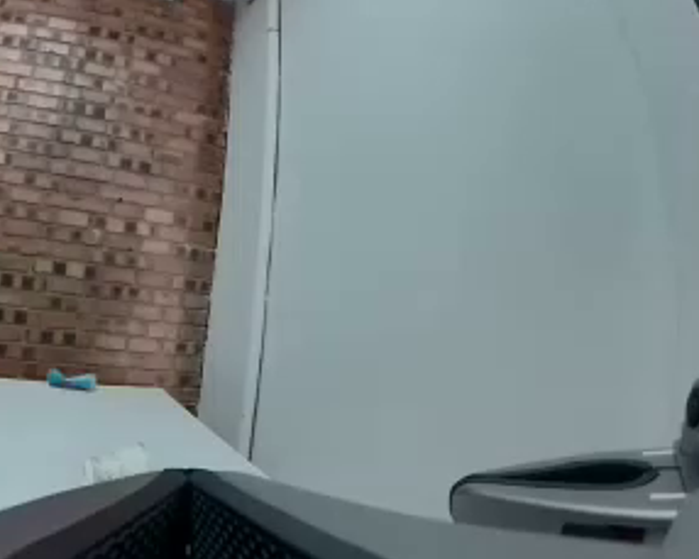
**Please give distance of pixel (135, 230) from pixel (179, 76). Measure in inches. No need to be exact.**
Around 27 inches

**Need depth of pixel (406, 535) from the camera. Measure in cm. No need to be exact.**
Around 8 centimetres

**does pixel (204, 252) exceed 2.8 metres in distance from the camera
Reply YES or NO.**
NO

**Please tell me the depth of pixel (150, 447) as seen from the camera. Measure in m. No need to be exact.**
Around 0.58 metres

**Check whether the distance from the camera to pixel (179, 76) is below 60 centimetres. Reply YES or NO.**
NO

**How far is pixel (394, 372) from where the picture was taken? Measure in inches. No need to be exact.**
Around 27 inches

